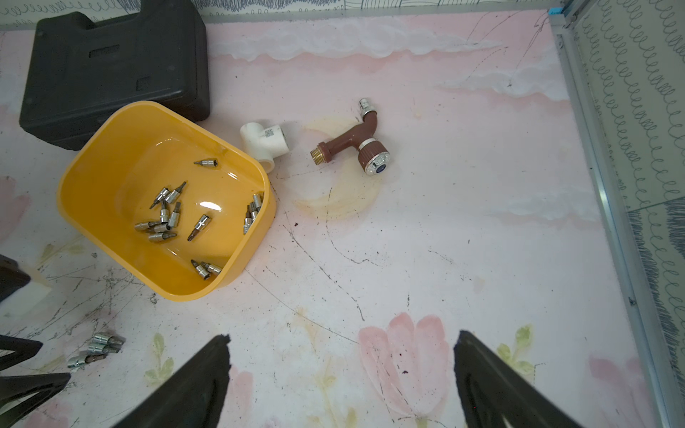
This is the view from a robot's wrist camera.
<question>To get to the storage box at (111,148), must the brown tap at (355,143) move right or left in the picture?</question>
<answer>left</answer>
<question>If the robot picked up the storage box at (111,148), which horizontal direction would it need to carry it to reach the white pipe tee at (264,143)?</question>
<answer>right</answer>
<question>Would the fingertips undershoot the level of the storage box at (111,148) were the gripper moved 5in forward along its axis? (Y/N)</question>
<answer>Y</answer>
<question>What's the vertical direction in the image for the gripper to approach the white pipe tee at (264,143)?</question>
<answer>up</answer>
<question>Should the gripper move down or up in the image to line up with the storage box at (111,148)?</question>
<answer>up</answer>
